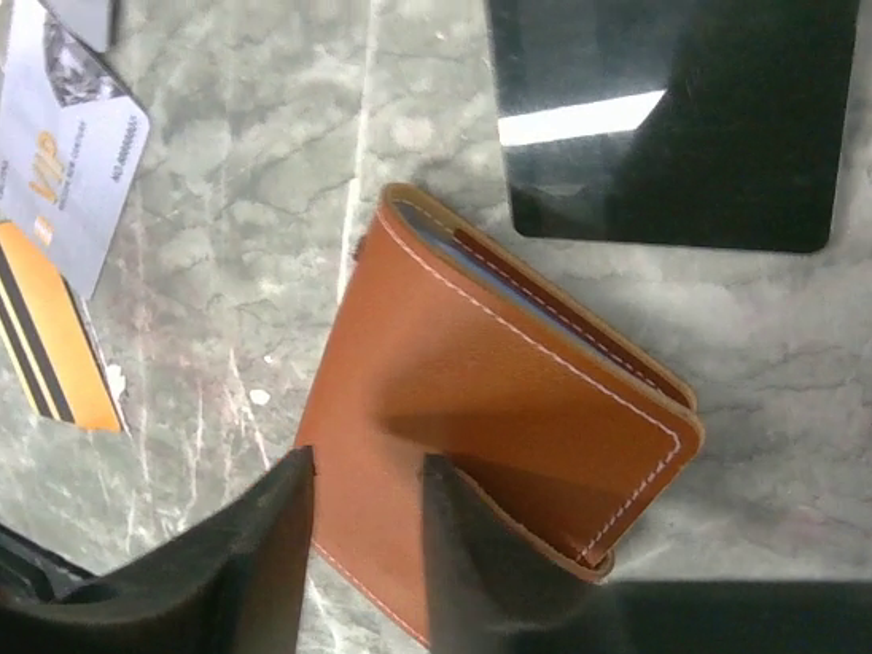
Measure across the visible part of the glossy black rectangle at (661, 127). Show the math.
True span: about 5.4 cm
Edges: (500, 127), (844, 127)
Span in pixels = 844 - 500 = 344 px
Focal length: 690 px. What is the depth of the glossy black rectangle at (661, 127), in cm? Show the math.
Depth = focal length * true span / span in pixels = 690 * 5.4 / 344 = 10.8 cm
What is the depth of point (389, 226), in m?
0.127
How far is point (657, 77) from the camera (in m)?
0.106
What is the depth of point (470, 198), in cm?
13.9
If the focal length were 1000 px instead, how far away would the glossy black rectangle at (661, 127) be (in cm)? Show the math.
Depth = focal length * true span / span in pixels = 1000 * 5.4 / 344 = 15.7 cm
